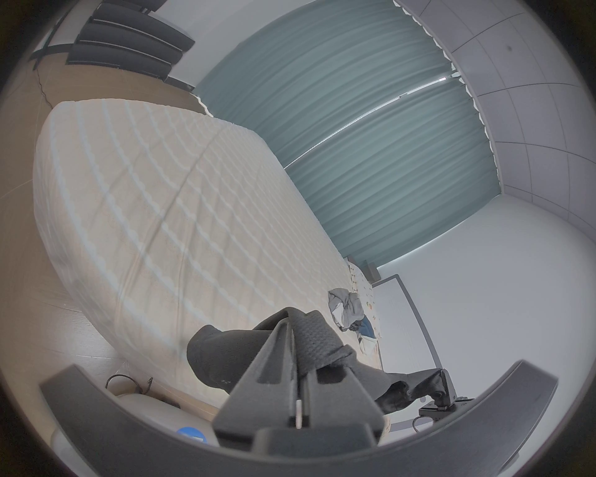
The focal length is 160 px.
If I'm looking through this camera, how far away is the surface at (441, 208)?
Approx. 1.5 m

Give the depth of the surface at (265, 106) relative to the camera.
Approx. 1.4 m

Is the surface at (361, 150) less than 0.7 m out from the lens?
No

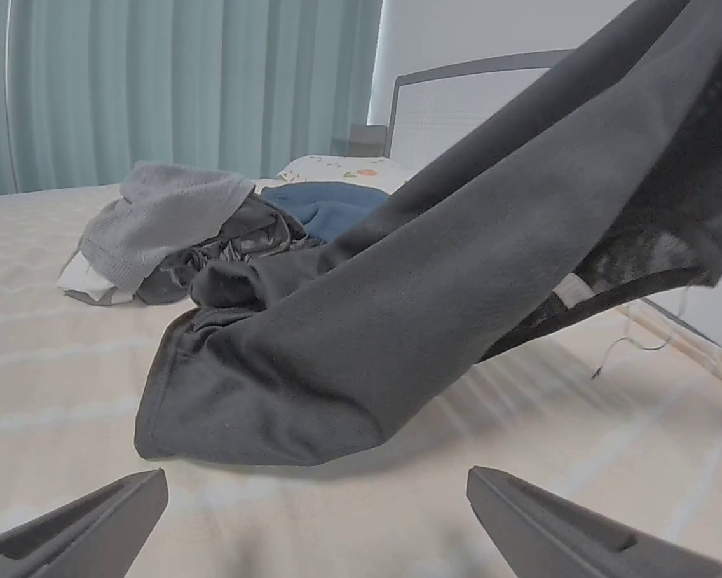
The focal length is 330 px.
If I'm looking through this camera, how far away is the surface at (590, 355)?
Approx. 0.3 m

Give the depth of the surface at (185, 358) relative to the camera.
Approx. 0.2 m

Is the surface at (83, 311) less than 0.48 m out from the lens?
Yes

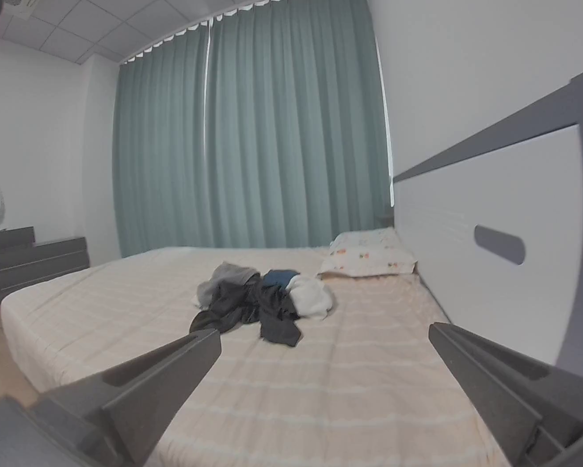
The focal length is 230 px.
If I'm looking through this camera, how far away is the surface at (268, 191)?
Approx. 2.0 m

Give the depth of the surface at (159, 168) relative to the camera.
Approx. 2.3 m

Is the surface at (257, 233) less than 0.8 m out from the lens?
No

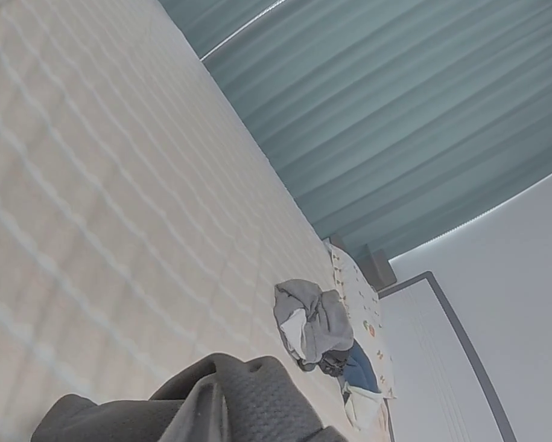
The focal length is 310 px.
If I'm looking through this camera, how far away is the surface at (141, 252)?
Approx. 0.4 m

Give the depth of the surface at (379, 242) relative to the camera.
Approx. 2.0 m

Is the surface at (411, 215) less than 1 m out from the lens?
No

